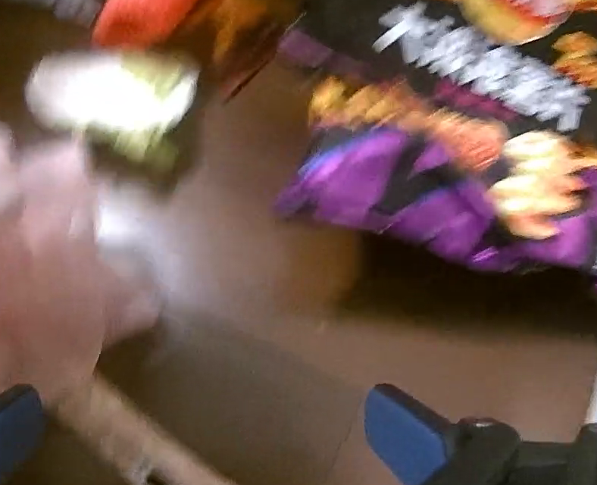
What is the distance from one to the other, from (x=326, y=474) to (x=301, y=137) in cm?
17.5

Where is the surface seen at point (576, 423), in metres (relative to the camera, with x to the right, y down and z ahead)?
(0.151, 0.093, 0.264)

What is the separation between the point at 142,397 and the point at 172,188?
4.24 inches

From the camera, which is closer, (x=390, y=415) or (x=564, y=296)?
(x=390, y=415)

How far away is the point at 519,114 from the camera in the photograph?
0.951 ft

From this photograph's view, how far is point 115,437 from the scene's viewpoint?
0.798 feet

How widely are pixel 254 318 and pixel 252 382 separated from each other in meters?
0.031

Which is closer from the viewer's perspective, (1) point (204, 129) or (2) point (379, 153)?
(2) point (379, 153)

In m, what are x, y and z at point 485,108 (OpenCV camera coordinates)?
(0.101, -0.071, 0.284)

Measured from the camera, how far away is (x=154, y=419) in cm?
24.7

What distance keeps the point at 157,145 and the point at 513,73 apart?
0.199 m

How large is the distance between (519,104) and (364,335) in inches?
6.01

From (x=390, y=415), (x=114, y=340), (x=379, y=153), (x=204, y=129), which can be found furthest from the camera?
(x=204, y=129)

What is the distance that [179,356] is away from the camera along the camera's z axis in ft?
0.846

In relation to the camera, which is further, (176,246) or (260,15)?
(260,15)

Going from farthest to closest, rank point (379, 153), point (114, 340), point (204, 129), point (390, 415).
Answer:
1. point (204, 129)
2. point (114, 340)
3. point (379, 153)
4. point (390, 415)

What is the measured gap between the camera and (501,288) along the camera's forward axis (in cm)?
28.4

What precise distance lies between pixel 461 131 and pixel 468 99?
0.094 ft

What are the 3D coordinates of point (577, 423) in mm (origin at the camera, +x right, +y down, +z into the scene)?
(152, 93, 263)

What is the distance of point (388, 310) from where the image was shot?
10.79 inches

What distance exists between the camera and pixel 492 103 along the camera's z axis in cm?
28.7

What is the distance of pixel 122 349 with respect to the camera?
0.840 feet

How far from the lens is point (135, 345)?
25.7 centimetres
